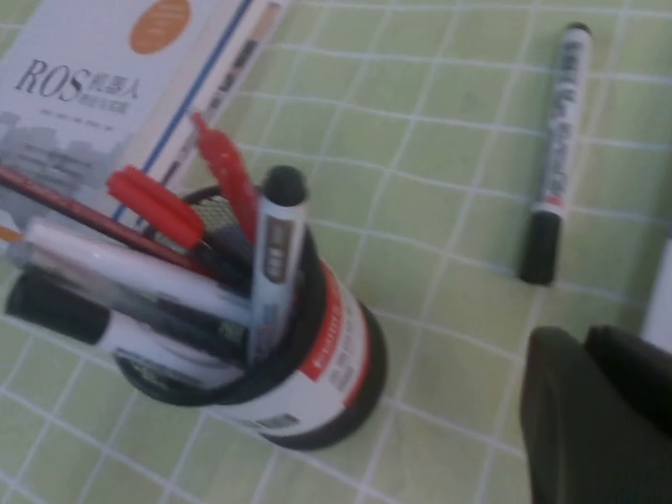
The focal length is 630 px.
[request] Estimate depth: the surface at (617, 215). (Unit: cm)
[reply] 30.0
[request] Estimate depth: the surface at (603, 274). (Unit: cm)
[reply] 29.0
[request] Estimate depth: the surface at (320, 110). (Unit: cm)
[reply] 40.2
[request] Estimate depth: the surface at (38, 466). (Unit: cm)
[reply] 35.7
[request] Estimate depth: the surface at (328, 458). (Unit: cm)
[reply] 29.7
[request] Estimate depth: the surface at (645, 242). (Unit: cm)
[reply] 28.9
